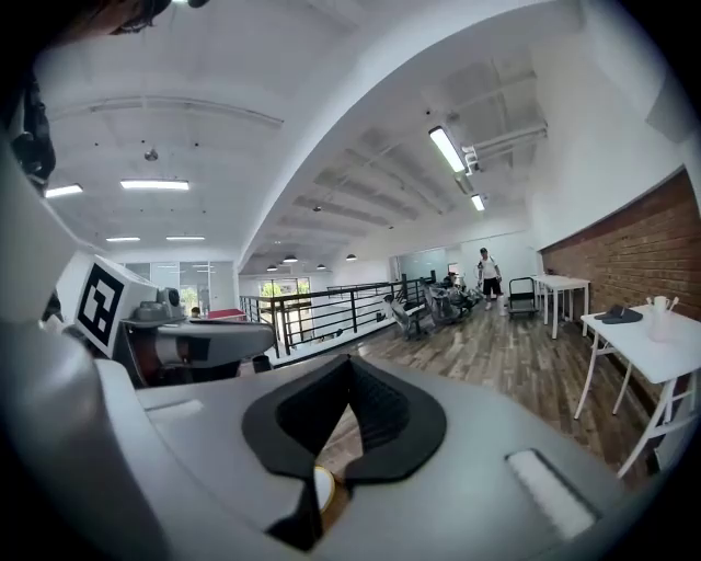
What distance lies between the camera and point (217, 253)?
4898 millimetres

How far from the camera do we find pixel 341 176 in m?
3.396

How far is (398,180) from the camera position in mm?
3422

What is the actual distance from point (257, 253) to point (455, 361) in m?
6.197

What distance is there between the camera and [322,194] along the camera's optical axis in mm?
4187

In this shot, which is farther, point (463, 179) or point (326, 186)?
point (326, 186)

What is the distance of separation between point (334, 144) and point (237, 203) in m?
4.310

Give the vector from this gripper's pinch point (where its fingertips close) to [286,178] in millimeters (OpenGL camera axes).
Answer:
(-646, 1028, -1377)

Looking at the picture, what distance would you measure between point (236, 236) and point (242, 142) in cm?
412.1

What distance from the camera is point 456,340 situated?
233.6 cm

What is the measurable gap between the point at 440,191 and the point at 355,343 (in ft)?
14.970

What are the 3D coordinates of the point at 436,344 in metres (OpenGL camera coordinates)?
(1.351, -1.113, -2.328)

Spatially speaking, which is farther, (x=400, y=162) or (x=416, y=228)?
(x=416, y=228)

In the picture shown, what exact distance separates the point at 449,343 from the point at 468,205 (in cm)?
441.4

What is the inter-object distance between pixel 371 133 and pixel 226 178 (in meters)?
3.140

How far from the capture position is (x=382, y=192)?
4.340 meters

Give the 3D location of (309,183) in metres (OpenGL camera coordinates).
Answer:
(-0.412, 0.904, -1.508)

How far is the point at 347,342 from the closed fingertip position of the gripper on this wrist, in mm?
3030

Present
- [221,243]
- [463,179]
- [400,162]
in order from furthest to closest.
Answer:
[221,243]
[400,162]
[463,179]

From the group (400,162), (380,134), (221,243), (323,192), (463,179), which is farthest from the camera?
(221,243)

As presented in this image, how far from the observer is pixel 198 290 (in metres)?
4.461

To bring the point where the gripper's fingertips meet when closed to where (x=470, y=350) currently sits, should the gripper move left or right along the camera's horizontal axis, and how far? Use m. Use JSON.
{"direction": "right", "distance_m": 1.678}

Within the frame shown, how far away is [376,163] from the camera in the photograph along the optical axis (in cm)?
294.4

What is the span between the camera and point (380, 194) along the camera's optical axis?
4476 millimetres

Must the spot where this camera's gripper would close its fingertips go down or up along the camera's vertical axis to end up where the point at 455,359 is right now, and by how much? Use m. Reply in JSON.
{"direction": "down", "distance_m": 1.038}

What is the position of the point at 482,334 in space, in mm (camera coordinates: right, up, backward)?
(2235, -1031, -2286)

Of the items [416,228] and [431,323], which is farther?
[416,228]
